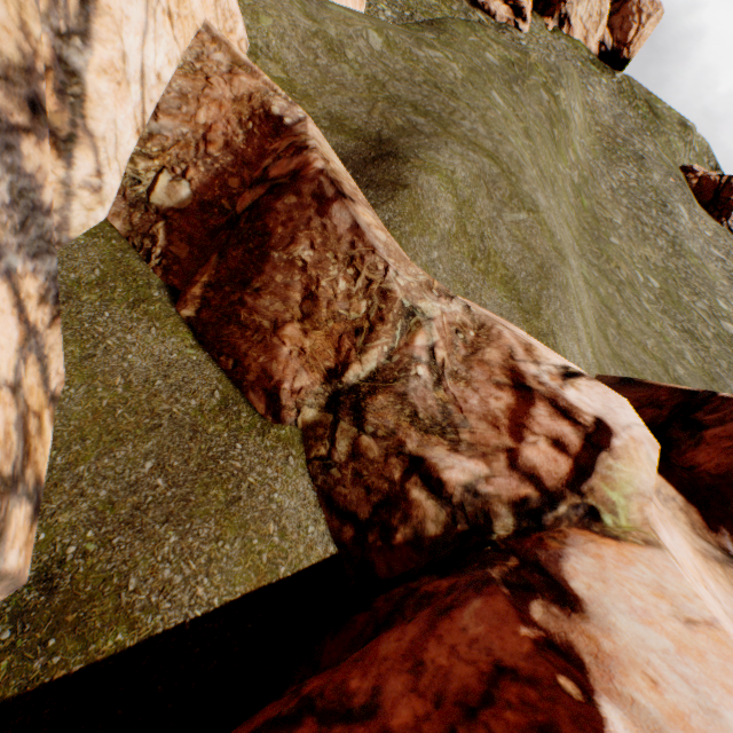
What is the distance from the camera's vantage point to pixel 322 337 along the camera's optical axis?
566 cm

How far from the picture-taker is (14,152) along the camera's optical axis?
12.2 ft

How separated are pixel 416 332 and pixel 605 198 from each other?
97.7 ft

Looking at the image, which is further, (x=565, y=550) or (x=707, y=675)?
(x=565, y=550)

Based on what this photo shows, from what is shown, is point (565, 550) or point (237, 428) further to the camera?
point (237, 428)

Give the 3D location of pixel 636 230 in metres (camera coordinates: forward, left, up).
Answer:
(26.91, -19.80, 9.96)

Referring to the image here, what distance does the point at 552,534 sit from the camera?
175 inches

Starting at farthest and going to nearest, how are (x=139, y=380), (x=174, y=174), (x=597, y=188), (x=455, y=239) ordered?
(x=597, y=188)
(x=455, y=239)
(x=174, y=174)
(x=139, y=380)

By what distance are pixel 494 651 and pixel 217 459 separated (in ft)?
12.2

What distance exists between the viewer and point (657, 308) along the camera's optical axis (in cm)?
2052

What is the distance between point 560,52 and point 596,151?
27.6 meters

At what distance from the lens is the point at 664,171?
4106 centimetres

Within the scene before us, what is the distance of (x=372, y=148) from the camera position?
10164mm

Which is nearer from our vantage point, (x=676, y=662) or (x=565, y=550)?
(x=676, y=662)

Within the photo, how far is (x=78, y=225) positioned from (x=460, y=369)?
6882mm

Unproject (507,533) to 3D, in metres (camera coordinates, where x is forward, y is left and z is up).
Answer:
(4.41, -1.70, -2.01)

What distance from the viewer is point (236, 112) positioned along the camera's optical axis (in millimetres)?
7941

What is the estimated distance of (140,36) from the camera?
6625mm

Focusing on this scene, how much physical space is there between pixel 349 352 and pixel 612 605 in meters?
4.20

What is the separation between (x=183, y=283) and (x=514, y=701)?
22.0ft

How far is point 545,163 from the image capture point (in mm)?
19562

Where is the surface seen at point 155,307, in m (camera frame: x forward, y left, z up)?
(5.92, 3.41, 0.95)

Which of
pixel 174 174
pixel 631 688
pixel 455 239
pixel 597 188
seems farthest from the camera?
pixel 597 188
